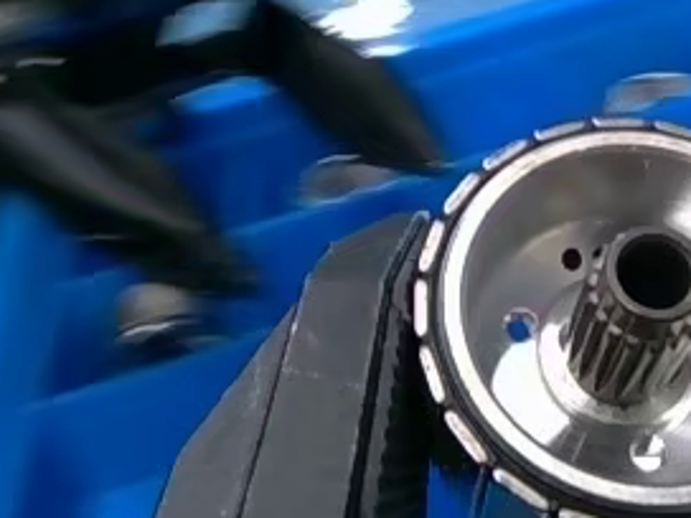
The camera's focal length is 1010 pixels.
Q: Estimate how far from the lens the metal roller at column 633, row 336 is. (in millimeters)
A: 71 millimeters
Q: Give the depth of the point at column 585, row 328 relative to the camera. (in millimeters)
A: 75 millimeters
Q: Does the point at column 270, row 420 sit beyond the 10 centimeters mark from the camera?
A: no
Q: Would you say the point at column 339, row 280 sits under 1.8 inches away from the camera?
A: no
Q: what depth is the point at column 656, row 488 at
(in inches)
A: 2.8 inches
